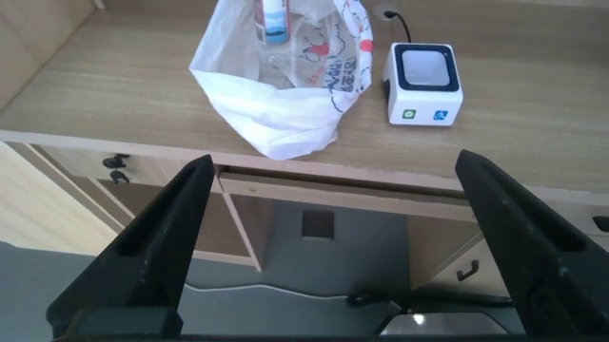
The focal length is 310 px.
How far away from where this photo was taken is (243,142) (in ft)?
1.48

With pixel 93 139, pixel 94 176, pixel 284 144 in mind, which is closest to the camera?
pixel 284 144

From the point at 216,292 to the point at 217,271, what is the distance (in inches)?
2.71

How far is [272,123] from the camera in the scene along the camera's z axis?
40.7 cm

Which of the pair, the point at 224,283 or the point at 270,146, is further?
the point at 224,283

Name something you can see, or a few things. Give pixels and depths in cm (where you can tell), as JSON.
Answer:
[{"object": "clear water bottle", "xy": [270, 21]}, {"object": "white barcode scanner", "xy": [424, 85], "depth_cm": 43.6}, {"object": "white plastic shopping bag", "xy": [286, 104], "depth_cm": 39.7}]

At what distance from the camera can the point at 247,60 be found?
51.9 cm

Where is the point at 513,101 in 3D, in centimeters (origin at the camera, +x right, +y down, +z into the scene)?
(34.0, -12.5, 51.0)

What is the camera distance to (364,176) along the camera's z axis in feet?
1.45

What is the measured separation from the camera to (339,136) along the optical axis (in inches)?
18.09

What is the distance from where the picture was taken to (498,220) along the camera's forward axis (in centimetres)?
10.3

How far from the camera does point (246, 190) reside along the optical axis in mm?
560

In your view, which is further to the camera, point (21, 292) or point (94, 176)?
point (21, 292)

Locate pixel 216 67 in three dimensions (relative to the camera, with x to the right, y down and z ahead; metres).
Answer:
(-0.122, -0.152, 0.434)

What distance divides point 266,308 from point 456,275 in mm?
573

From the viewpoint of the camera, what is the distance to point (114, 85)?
0.51 m

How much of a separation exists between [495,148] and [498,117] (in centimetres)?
6.7

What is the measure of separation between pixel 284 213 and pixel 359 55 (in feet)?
2.63
